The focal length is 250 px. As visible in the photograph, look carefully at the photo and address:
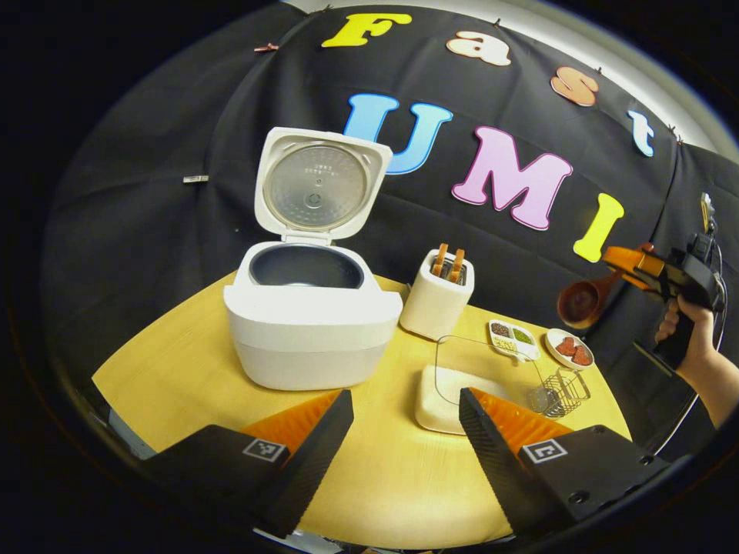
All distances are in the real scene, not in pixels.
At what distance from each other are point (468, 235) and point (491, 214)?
110 millimetres

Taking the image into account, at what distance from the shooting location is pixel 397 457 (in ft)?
0.857

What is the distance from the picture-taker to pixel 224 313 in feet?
1.533

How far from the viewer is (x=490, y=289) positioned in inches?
30.44

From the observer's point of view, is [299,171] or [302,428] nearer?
[302,428]

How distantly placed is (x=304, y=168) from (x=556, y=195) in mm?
737

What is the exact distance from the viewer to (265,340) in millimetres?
256

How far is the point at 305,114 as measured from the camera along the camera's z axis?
647 millimetres

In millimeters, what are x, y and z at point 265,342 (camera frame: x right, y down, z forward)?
(-122, 84, 258)

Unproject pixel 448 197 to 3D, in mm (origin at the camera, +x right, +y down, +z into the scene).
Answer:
(235, -280, 691)

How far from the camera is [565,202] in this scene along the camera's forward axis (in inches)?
22.78

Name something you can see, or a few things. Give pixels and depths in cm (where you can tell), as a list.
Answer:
- chopstick holder [437,298]: 49.3 cm
- rice cooker [309,323]: 25.7 cm
- wooden spoon [583,300]
- table [186,362]

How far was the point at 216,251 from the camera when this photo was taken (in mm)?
836

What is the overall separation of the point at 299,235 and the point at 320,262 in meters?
0.082

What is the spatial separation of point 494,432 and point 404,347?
1.435ft

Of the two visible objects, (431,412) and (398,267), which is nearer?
(431,412)

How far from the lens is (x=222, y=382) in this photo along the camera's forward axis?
0.317m

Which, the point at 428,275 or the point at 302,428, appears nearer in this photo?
the point at 302,428
